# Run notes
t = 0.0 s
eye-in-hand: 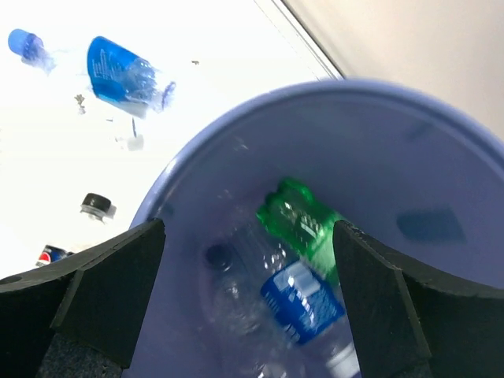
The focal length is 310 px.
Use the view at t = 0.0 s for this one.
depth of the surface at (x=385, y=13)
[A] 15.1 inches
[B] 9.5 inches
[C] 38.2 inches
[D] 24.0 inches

A

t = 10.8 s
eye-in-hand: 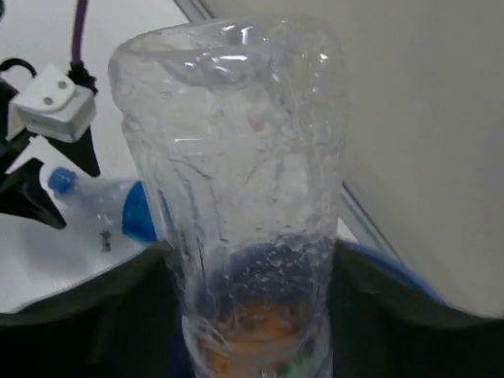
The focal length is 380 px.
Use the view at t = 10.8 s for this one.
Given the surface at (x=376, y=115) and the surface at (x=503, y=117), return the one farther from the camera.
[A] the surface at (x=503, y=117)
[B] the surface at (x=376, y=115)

B

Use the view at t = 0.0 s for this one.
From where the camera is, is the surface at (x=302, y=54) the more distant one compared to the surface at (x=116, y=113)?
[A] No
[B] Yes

B

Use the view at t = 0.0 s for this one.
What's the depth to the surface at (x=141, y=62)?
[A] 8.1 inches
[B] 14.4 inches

B

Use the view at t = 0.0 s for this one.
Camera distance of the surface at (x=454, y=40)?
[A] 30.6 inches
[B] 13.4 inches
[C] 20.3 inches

B

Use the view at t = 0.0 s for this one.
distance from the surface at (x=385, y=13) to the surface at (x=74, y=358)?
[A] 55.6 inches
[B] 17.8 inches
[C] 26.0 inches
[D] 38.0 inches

B

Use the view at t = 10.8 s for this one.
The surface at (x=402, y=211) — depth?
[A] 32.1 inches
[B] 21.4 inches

B

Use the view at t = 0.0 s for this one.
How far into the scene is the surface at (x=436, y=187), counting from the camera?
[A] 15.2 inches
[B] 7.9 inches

B

